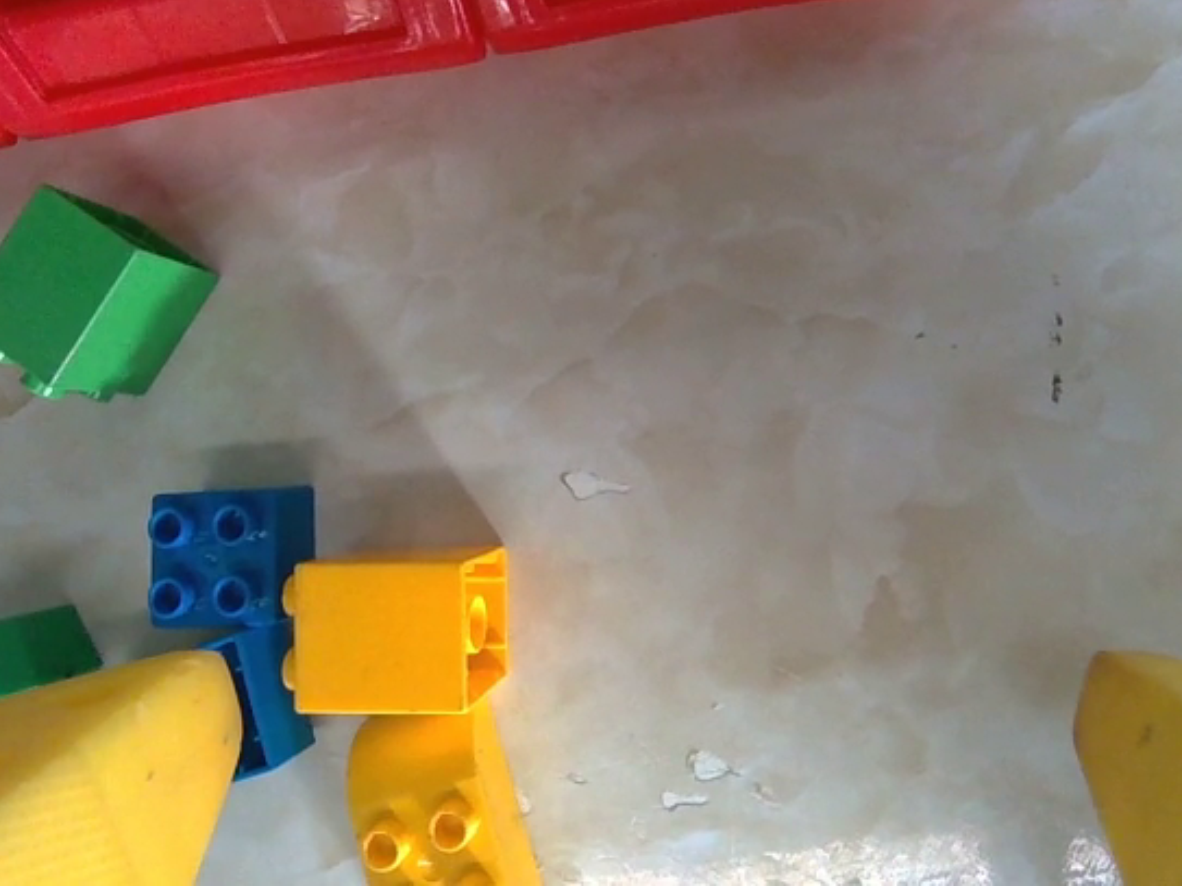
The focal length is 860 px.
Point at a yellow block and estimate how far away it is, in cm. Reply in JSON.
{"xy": [403, 630], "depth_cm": 18.1}
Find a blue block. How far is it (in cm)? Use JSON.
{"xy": [227, 554], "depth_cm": 20.1}
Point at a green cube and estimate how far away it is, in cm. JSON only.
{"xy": [83, 299], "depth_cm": 19.7}
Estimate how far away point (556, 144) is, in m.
0.220
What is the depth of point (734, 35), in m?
0.218
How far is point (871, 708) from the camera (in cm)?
19.9
